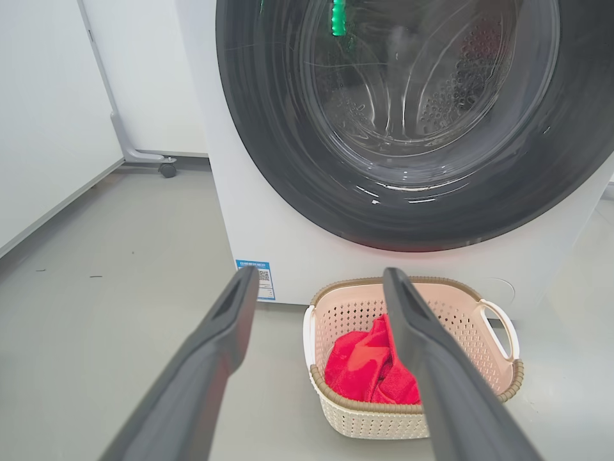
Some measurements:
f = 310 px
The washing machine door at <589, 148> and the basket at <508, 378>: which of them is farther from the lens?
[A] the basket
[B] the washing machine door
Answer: A
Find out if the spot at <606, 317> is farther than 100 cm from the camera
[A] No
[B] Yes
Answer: A
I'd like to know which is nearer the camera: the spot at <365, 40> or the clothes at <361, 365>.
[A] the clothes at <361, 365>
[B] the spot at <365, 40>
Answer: B
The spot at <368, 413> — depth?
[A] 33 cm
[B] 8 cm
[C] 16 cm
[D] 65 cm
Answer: A
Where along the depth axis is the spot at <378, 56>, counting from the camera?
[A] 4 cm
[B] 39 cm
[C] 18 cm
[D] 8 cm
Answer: B
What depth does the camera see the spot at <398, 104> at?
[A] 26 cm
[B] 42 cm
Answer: B
